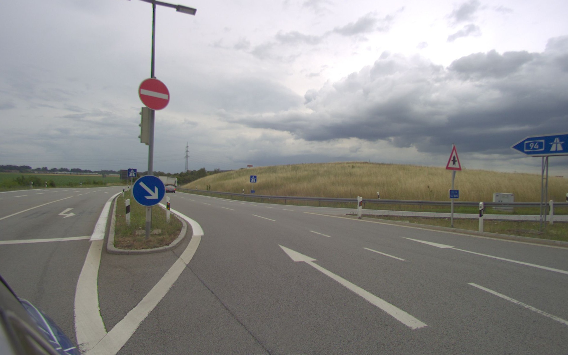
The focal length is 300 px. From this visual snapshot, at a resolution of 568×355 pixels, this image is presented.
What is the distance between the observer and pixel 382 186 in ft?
109

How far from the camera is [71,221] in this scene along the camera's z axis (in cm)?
1157

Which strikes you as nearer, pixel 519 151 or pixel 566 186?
pixel 519 151

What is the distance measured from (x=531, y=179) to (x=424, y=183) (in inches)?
454

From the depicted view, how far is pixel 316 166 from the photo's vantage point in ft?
214

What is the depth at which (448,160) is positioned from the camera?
465 inches

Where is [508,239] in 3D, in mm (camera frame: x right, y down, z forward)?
(6681, 1789, 8619)

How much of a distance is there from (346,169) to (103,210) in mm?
40542

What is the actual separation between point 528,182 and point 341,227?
30.0 meters

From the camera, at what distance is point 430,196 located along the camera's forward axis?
2597 centimetres

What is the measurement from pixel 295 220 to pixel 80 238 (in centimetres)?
830

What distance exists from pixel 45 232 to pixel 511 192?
102 ft

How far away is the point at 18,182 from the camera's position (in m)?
45.2

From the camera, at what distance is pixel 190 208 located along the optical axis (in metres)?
19.2

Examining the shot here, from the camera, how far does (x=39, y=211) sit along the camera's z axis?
14843 millimetres

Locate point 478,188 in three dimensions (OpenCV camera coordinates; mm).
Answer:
(18225, 1059, 26987)

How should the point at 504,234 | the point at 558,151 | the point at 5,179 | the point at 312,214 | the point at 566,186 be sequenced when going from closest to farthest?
1. the point at 504,234
2. the point at 558,151
3. the point at 312,214
4. the point at 566,186
5. the point at 5,179

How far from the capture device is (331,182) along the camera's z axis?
123 ft

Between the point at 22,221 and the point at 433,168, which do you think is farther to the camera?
the point at 433,168

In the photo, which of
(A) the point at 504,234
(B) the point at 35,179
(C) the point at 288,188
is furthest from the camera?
(B) the point at 35,179

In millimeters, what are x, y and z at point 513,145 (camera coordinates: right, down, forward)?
(9340, -1188, 11784)

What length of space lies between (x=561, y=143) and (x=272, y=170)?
59.2 metres
